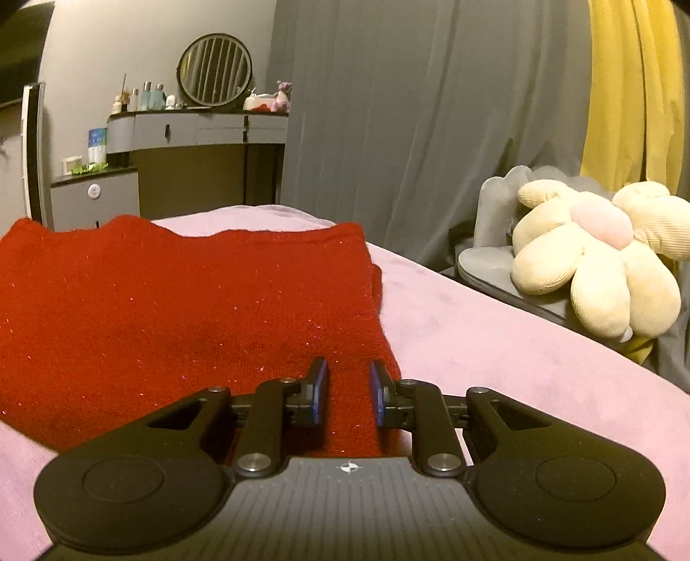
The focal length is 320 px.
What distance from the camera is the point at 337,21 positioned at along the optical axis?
1029 mm

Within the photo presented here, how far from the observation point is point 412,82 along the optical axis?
921 millimetres

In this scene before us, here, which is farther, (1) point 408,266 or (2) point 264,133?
(2) point 264,133

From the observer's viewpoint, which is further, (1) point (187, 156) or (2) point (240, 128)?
(1) point (187, 156)

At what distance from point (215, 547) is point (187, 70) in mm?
1834

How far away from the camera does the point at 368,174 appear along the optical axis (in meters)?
1.168

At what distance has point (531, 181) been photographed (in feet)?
2.446

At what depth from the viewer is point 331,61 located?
1.123 metres

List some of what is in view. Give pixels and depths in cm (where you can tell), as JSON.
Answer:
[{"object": "red sweater", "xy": [181, 311]}, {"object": "pink bedcover", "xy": [495, 367], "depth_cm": 21.8}]

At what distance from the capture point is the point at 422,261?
1086 mm

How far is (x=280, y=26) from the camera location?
1330 millimetres

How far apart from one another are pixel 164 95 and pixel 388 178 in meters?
1.153

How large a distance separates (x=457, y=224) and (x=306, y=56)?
1.084m

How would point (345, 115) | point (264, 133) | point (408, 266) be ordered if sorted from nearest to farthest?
point (408, 266) → point (345, 115) → point (264, 133)

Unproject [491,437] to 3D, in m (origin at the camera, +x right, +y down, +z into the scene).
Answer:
(0.032, 0.033, 0.062)

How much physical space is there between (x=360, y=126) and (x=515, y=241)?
29.85 inches

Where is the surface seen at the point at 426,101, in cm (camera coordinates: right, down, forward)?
(25.5, -63.4, 91.0)

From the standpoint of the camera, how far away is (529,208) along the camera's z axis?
0.784 metres
